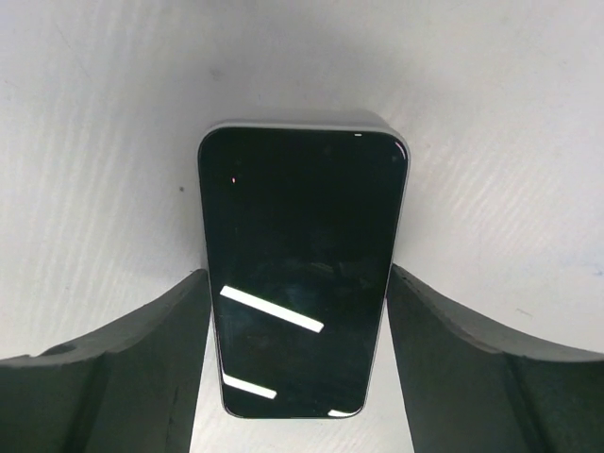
the phone est. width - 7 centimetres.
